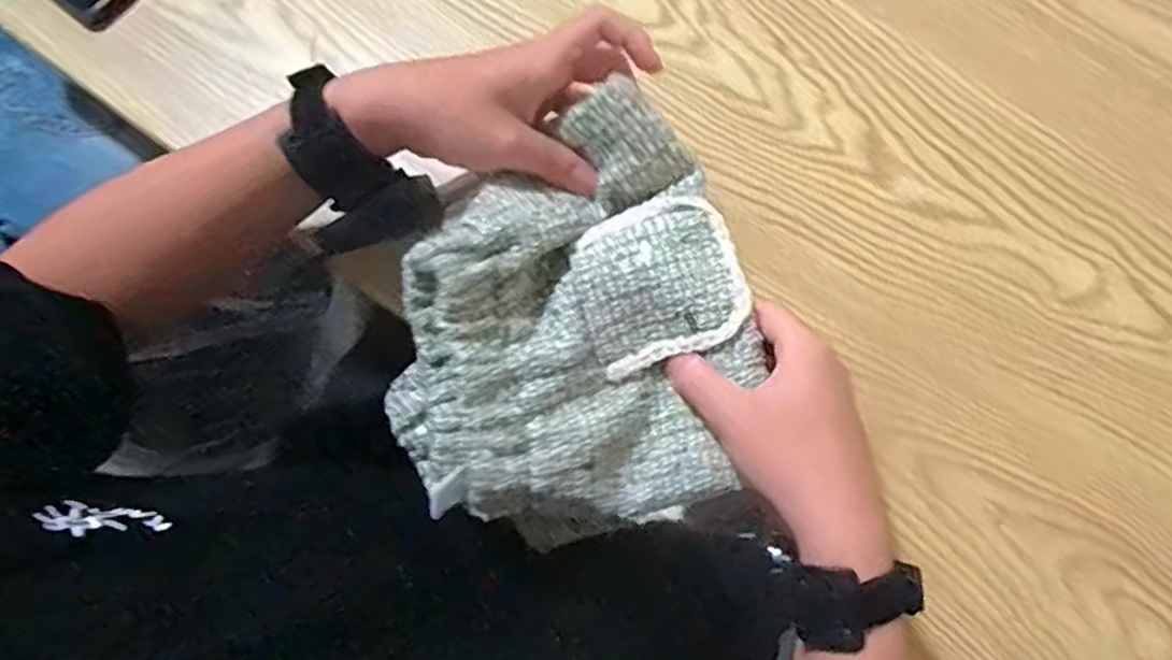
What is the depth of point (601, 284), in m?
0.35
